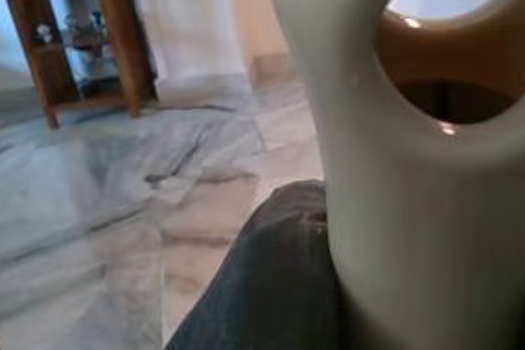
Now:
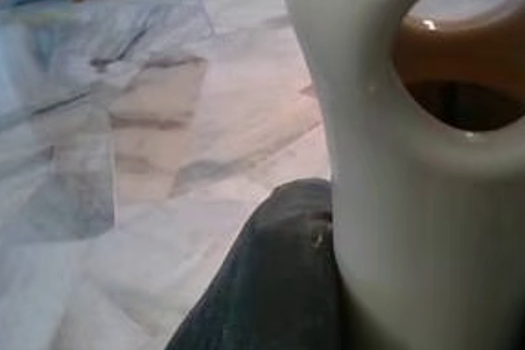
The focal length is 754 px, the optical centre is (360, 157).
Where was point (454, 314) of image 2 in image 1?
on the gripper
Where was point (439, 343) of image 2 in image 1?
on the gripper
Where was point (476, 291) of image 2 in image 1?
on the gripper
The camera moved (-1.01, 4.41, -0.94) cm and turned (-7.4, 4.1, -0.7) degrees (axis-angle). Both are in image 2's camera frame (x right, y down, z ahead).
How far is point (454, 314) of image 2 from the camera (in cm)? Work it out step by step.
In image 1: it moves with the camera, so can't triangulate
Depth ≈ 6.9 cm
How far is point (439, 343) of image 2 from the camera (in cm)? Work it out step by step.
In image 1: it moves with the camera, so can't triangulate
Depth ≈ 7.2 cm
